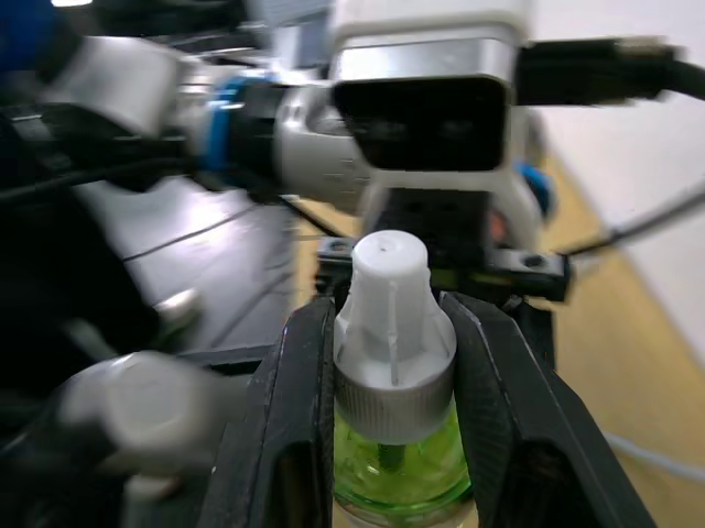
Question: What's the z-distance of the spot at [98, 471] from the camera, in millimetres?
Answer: 312

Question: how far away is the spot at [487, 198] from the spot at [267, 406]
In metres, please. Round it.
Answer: 0.10

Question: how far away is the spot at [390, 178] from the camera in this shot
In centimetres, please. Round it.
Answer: 14

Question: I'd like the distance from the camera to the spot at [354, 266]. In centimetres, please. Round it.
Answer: 8

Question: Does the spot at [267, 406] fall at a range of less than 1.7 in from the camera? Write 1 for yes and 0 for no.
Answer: 0

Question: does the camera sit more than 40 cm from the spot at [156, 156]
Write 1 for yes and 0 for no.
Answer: 0

